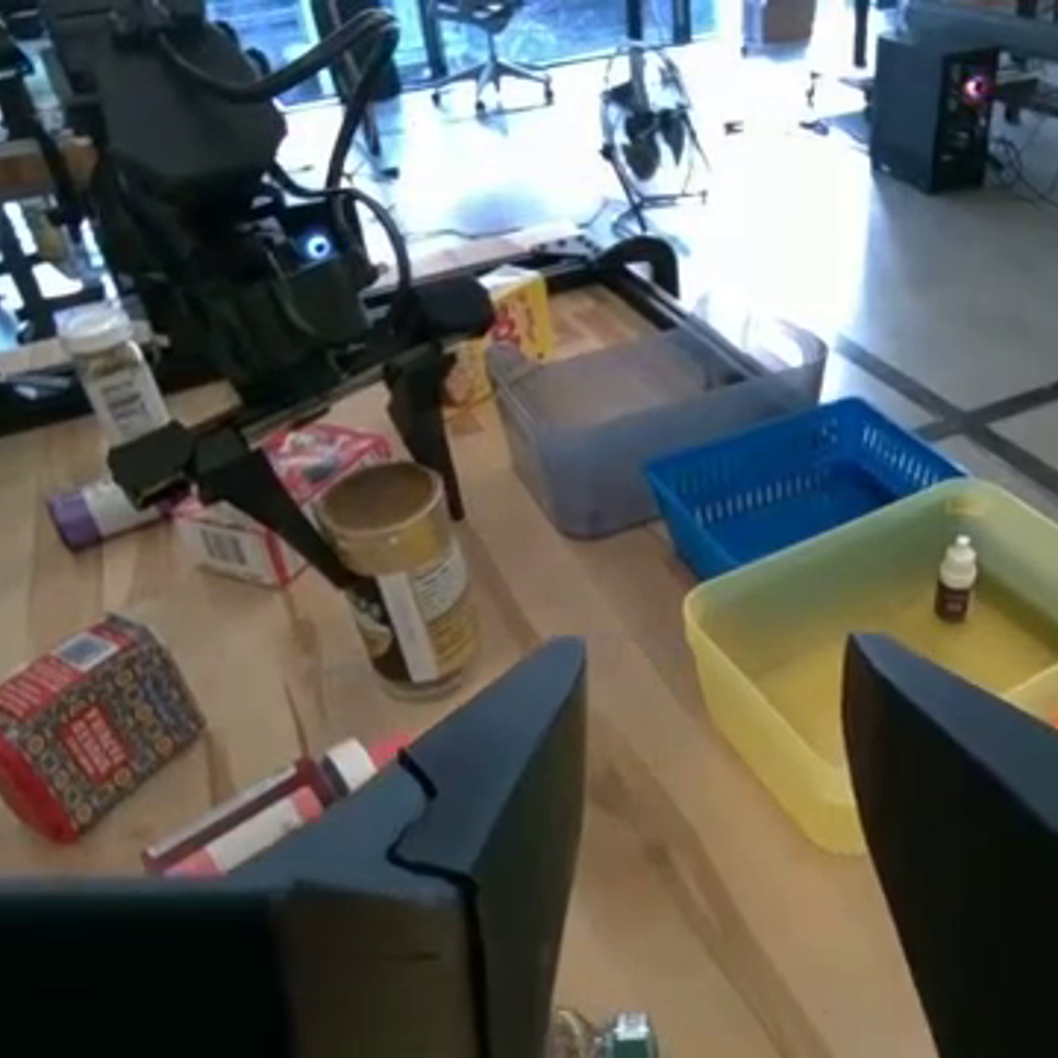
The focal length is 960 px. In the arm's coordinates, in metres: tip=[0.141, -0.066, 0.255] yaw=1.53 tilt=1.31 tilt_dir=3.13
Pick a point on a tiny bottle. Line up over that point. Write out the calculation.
Tiny bottle: pixel (959, 556)
Going straight down, the gripper lands: below the image
Offset right in the image ~ 0.125 m
Offset up in the image ~ 0.305 m
Image right, in the arm's axes = (cos(yaw), sin(yaw)) = (cos(1.53), sin(1.53)) = (0.041, 0.999)
Image up, in the arm's axes = (-sin(yaw), cos(yaw)) = (-0.999, 0.041)
Move = offset right * image right + offset up * image up = 0.125 * (0.041, 0.999) + 0.305 * (-0.999, 0.041) = (-0.300, 0.137) m
Goal = tip + move = (0.141, -0.066) + (-0.300, 0.137) = (-0.159, 0.071) m
Distance to move = sqrt((-0.300)**2 + 0.137**2) = 0.330 m
Already lined up (within 0.02 m)? 0.330 >= 0.02, so no
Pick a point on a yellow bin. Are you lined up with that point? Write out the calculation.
Yellow bin: pixel (1050, 636)
Going straight down, the gripper lands: below the image
Offset right in the image ~ 0.167 m
Offset up in the image ~ 0.280 m
Image right, in the arm's axes = (cos(yaw), sin(yaw)) = (cos(1.53), sin(1.53)) = (0.041, 0.999)
Image up, in the arm's axes = (-sin(yaw), cos(yaw)) = (-0.999, 0.041)
Move = offset right * image right + offset up * image up = 0.167 * (0.041, 0.999) + 0.280 * (-0.999, 0.041) = (-0.273, 0.178) m
Goal = tip + move = (0.141, -0.066) + (-0.273, 0.178) = (-0.132, 0.112) m
Distance to move = sqrt((-0.273)**2 + 0.178**2) = 0.326 m
Lined up (within 0.02 m)? 0.326 >= 0.02, so no
